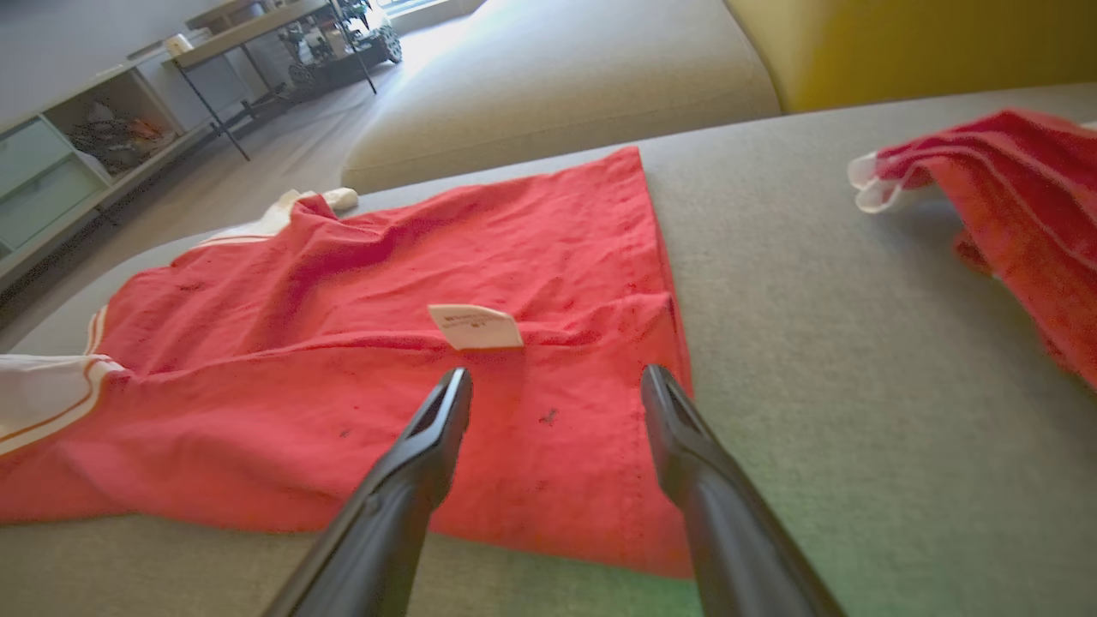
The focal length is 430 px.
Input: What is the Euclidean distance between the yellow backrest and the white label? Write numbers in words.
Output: Four hundred twenty-five millimetres
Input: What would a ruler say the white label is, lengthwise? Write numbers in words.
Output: Thirty-one millimetres
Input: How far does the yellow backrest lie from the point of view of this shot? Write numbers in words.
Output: Three hundred thirty-five millimetres
